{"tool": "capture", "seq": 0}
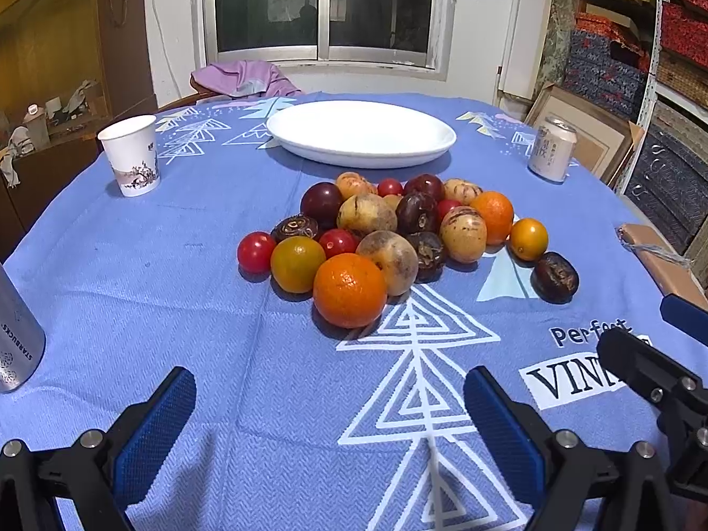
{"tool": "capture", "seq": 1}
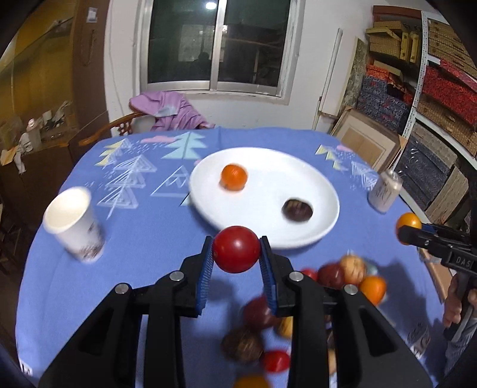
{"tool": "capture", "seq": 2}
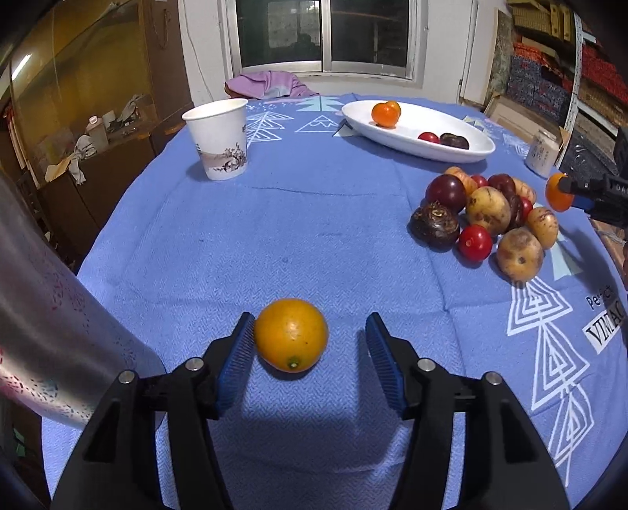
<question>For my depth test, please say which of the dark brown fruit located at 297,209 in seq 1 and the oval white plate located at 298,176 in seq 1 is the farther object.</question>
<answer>The oval white plate.</answer>
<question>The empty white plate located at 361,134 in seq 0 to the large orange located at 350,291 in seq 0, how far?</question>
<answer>344 mm.</answer>
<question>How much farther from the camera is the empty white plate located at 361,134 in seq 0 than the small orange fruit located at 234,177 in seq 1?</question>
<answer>146 mm.</answer>
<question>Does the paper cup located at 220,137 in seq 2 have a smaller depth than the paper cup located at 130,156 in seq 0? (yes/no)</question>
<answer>Yes.</answer>
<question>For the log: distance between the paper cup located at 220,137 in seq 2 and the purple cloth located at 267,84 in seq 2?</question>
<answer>948 mm.</answer>
